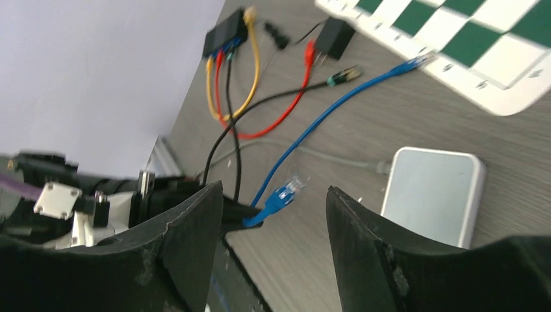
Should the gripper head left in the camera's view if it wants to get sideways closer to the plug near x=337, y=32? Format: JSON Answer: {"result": "no"}
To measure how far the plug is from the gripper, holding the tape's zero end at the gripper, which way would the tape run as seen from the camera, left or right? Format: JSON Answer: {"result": "right"}
